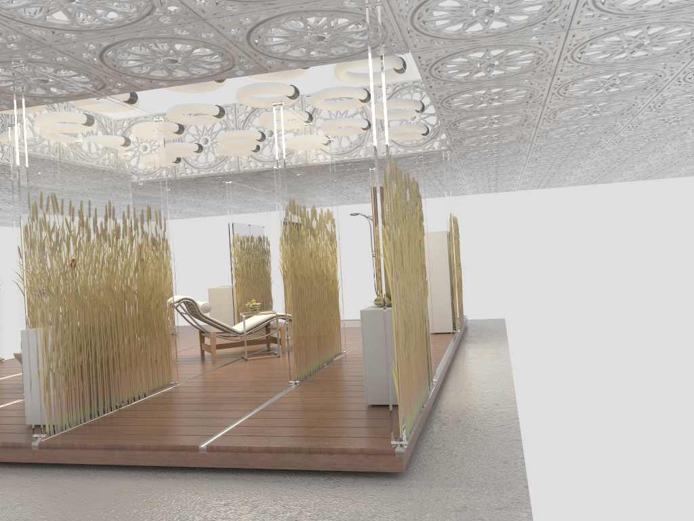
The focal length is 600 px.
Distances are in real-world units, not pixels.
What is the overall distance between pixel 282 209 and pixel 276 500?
9.56ft

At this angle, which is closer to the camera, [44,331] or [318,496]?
[318,496]

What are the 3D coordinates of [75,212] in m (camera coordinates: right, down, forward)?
(-2.05, -0.36, 4.55)

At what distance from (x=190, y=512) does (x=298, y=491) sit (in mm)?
590

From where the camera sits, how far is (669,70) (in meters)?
5.92

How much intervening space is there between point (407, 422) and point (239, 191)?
303 inches

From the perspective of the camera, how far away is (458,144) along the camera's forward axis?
916cm

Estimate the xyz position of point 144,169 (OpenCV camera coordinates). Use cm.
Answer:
(-185, -83, 548)

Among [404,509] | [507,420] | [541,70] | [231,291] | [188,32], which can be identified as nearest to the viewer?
[404,509]

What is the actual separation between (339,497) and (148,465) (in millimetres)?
1353

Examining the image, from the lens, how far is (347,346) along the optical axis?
7860mm

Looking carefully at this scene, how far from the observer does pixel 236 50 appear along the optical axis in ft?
15.4

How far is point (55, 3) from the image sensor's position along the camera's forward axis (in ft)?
12.2

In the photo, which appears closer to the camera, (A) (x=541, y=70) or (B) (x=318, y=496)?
(B) (x=318, y=496)

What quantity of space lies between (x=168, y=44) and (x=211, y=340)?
12.5ft

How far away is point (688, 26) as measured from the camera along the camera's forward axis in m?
4.75

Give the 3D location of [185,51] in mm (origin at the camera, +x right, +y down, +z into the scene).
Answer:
(-1245, -1611, 4631)

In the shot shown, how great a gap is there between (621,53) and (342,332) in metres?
4.07

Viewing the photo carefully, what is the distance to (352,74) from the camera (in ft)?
20.8

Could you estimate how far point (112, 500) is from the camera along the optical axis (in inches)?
133

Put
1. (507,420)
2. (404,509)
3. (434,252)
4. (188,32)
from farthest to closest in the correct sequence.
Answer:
(434,252)
(507,420)
(188,32)
(404,509)

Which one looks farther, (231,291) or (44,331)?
(231,291)

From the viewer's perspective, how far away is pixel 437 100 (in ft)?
21.4
